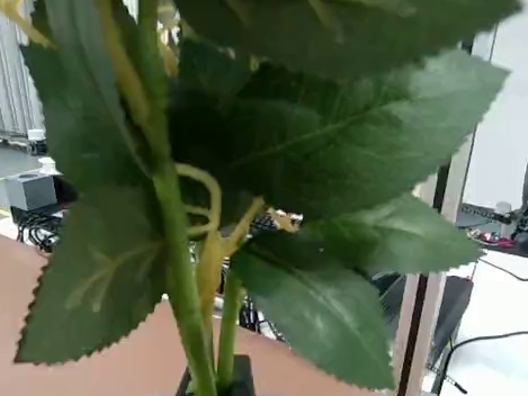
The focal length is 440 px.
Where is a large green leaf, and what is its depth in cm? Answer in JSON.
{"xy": [342, 19], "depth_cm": 7.0}
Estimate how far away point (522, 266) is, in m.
0.985
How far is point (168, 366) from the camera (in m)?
0.659
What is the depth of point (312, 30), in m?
0.072
